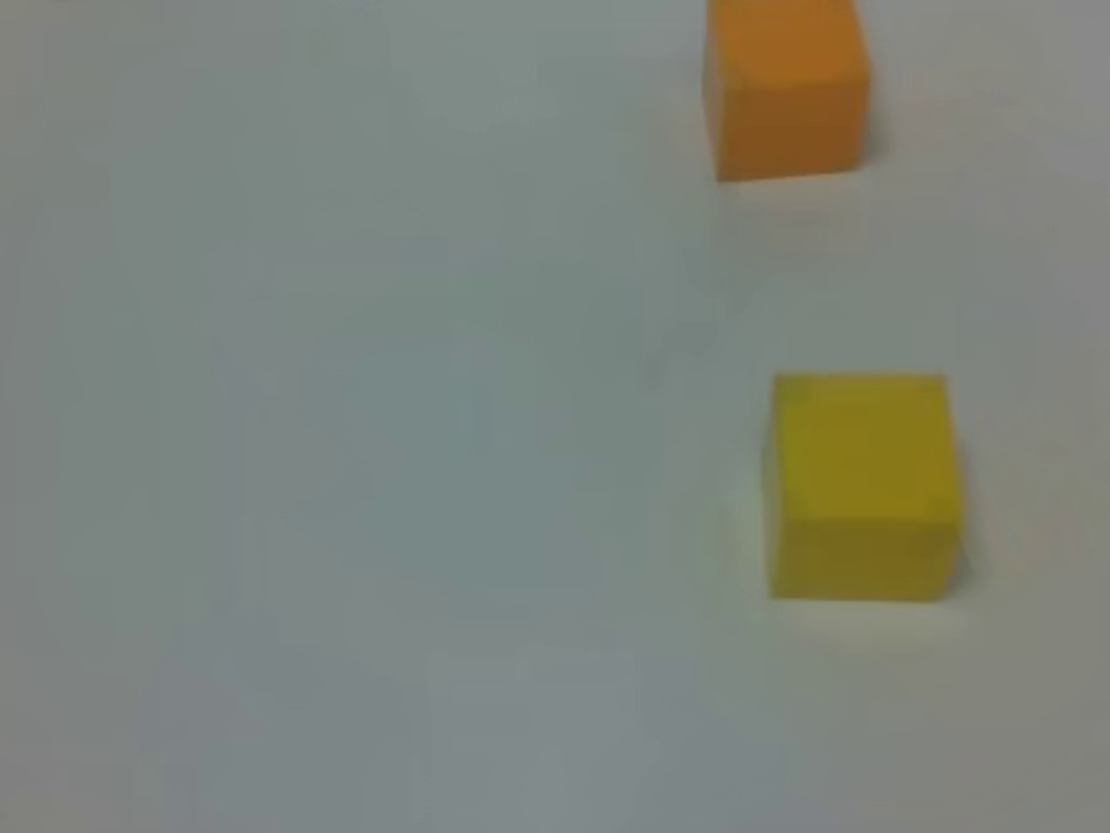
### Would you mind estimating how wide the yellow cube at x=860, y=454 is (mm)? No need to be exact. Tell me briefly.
Roughly 41 mm.

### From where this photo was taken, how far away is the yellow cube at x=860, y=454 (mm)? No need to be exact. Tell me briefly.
About 348 mm.

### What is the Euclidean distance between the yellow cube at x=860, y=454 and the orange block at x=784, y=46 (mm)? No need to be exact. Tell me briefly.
My estimate is 131 mm.

